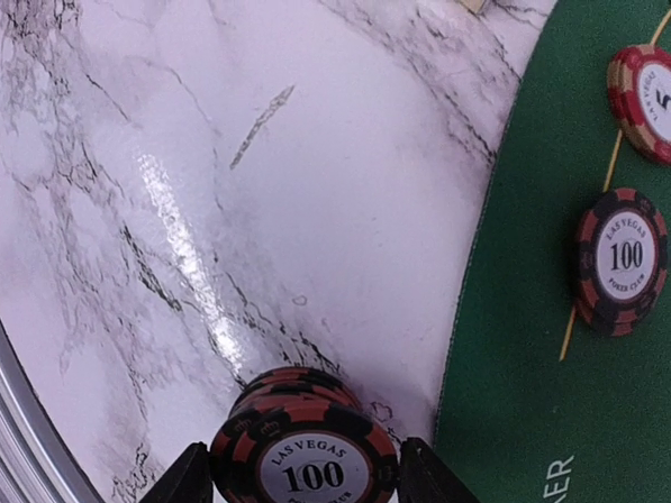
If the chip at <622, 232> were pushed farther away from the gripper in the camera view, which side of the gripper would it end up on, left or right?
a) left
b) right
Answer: b)
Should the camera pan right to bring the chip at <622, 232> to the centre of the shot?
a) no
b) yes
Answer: b)
